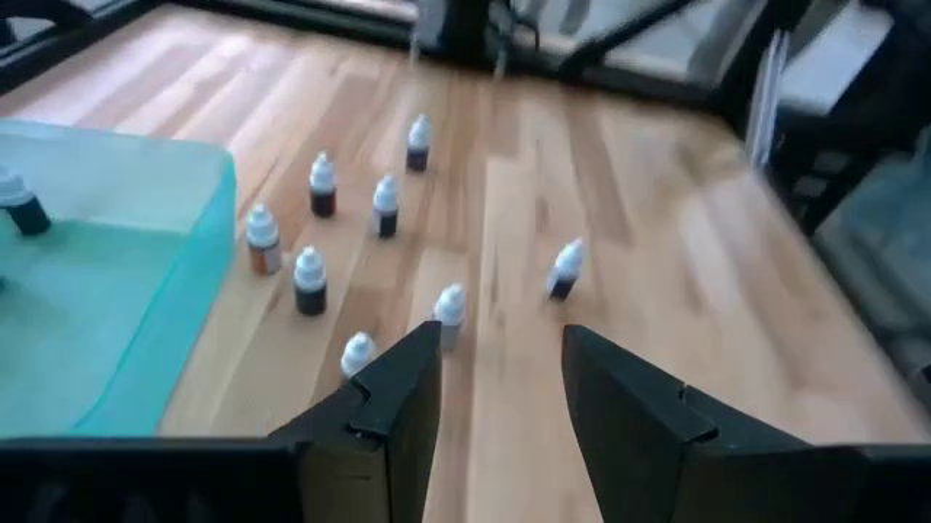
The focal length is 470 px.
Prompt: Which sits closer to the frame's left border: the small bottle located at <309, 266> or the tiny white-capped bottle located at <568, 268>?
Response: The small bottle

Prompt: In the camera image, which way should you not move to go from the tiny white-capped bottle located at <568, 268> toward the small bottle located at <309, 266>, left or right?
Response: Right

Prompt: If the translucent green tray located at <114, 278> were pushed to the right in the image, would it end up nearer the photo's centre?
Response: Yes

